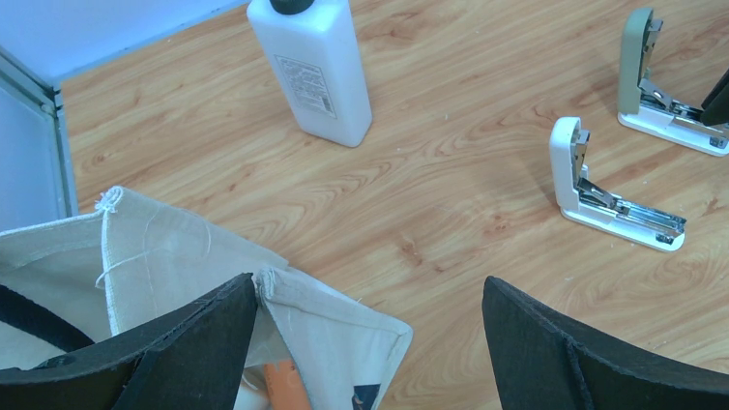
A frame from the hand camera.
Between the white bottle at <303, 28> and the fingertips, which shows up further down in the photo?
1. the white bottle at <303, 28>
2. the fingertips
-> 2.
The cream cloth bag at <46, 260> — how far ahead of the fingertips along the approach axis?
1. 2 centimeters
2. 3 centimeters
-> 1.
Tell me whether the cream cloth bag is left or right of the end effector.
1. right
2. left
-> 2.
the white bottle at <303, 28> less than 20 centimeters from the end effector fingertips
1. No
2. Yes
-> 1.
